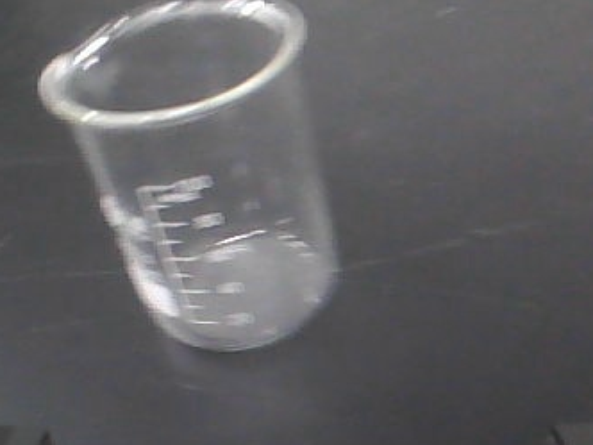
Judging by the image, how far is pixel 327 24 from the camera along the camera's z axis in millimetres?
388

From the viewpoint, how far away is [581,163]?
272 millimetres

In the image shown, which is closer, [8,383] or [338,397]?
[338,397]

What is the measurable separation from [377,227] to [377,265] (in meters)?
0.017

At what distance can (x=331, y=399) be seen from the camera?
214 millimetres

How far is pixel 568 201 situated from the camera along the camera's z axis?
10.18 inches

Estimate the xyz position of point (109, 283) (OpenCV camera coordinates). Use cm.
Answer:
(-5.6, 1.8, 26.6)

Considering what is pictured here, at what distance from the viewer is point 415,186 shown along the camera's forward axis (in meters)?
0.278

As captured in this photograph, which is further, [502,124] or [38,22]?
[38,22]

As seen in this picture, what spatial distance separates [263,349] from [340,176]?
0.077 meters

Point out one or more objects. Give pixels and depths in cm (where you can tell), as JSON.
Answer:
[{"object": "beaker", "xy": [200, 184]}, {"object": "black tabletop", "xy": [590, 158], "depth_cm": 27.4}]

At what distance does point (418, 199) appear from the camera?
0.272m

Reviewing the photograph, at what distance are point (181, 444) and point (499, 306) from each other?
88 millimetres

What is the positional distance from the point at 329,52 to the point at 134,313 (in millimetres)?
160

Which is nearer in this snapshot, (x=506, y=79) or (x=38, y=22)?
(x=506, y=79)

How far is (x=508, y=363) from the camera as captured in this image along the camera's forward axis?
0.695ft

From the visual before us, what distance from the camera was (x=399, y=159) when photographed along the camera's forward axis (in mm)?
292

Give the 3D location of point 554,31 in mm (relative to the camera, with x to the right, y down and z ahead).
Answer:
(100, -74, 345)
